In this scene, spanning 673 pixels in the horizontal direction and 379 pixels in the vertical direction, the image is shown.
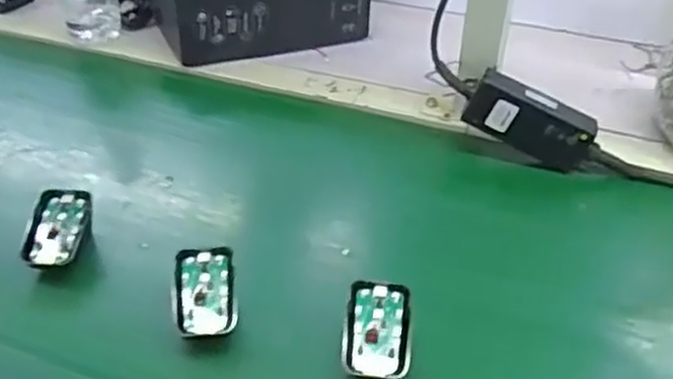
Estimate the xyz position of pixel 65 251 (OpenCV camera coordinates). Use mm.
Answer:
(-210, 48, 551)

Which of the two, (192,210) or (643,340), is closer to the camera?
(192,210)

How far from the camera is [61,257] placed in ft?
1.797

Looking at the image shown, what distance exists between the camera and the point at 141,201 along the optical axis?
62.5 cm

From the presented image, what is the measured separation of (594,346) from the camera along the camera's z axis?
30.83 inches

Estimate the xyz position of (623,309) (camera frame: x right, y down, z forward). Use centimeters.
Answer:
(30.3, 12.6, 77.6)

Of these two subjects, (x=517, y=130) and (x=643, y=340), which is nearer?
(x=517, y=130)

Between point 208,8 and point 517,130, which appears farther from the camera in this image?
point 208,8

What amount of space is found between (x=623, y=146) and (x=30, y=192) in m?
0.587

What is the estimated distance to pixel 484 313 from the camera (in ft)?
2.593

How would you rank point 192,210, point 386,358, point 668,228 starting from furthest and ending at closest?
1. point 668,228
2. point 192,210
3. point 386,358

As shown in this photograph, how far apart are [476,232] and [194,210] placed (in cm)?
32.3

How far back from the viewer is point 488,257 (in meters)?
0.791

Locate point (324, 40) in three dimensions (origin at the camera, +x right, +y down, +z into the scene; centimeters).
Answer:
(-1.4, -18.1, 86.9)

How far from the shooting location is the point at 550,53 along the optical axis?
2.929 feet

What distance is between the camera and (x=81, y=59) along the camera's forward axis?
2.799 ft

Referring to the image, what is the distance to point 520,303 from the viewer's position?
789 mm

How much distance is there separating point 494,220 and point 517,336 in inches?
5.03

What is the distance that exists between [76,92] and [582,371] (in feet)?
2.134

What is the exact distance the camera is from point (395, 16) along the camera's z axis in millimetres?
950

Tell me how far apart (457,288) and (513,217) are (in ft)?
0.319

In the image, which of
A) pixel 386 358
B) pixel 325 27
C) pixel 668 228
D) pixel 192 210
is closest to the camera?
pixel 386 358

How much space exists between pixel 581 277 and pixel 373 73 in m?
0.317
